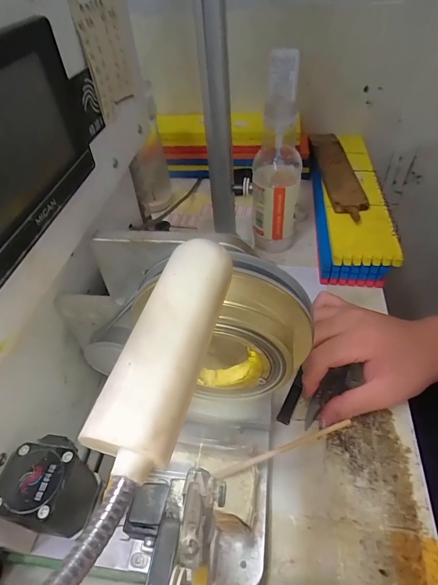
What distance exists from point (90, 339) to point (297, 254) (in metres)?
0.32

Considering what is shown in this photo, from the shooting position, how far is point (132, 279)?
0.795 ft

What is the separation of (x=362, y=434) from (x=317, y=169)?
14.79 inches

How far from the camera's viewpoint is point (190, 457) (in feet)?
0.98

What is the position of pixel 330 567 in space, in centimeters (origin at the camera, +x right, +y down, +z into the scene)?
(8.3, 20.6, 26.4)

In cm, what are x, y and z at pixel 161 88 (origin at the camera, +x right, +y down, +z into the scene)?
(-10.8, -38.4, 66.5)

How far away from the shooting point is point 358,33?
19.92 inches

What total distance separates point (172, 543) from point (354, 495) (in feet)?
0.64

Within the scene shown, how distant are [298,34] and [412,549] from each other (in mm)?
628

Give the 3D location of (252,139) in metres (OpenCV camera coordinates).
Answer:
(0.057, -0.256, 0.591)

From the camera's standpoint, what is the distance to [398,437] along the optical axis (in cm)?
32.8

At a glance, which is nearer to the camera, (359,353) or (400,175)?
(359,353)

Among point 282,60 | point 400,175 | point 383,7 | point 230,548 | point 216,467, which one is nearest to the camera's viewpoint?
point 230,548

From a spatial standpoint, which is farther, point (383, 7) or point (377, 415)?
point (383, 7)

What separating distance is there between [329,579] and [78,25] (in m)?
0.42

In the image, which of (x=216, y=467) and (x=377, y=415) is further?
(x=377, y=415)

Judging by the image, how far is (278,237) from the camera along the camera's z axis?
0.49 metres

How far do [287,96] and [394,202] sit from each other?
0.46 meters

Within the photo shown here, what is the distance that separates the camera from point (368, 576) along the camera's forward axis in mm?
259

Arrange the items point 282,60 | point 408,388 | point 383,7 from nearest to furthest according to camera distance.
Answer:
1. point 408,388
2. point 282,60
3. point 383,7

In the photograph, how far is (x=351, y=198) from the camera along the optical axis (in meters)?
0.49

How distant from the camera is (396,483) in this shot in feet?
0.99

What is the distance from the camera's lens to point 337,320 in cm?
34.1
